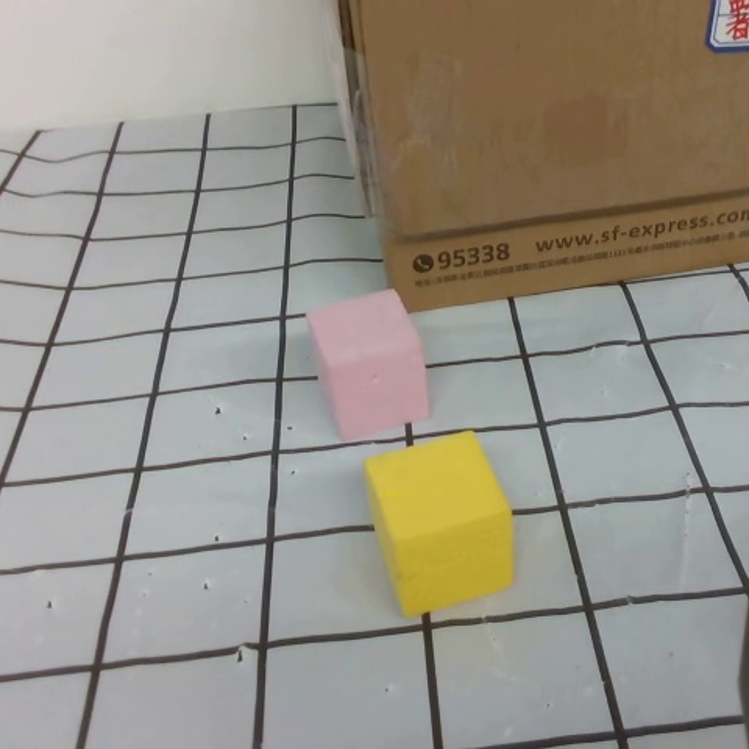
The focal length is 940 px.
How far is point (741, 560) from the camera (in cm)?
29.2
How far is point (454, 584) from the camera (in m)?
0.278
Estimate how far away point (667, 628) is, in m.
0.275
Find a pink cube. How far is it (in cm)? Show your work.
Pixel: (365, 362)
Edges: (351, 300), (394, 429)
Apparent size = sqrt((394 - 351)**2 + (429 - 300)**2) = 136 px
Real size ~ 5.0 cm
Depth = focal length * real size / apparent size = 940 * 5.0 / 136 = 34.6 cm
